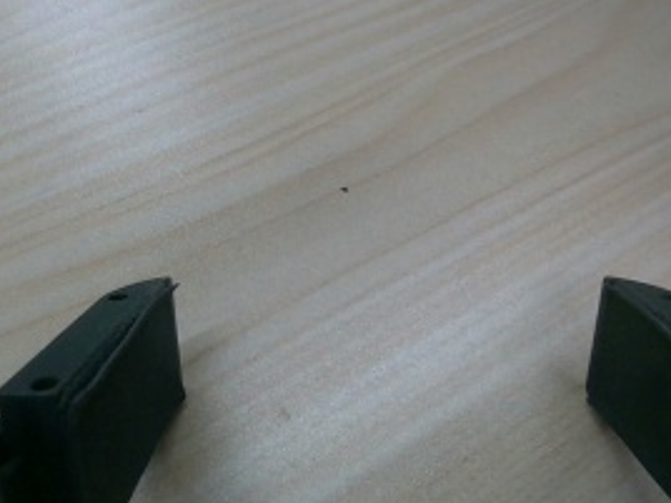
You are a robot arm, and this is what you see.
Prompt: How far into the scene is the spot at pixel (489, 213), counting from the camera? (Unit: millimetres)
Response: 124 mm.

Prompt: Please verify whether the lens is less than 200 mm from the spot at pixel (456, 41). True or false?
Response: True.

Prompt: Camera distance of the spot at pixel (469, 143)? (Unit: millimetres)
Response: 136 mm.

Prompt: What's the z-distance of the spot at pixel (547, 499) from the camera? (Unit: millimetres)
Response: 93 mm.

Prompt: Need depth of the spot at pixel (419, 429) from the camera. (Unit: millimetres)
Response: 100 mm.

Prompt: Check: the spot at pixel (517, 379) nearer than 200 mm to camera? True or false?
Response: True.

Prompt: What distance separates the spot at pixel (441, 324) from the camera? (Unit: millimetres)
Response: 111 mm.

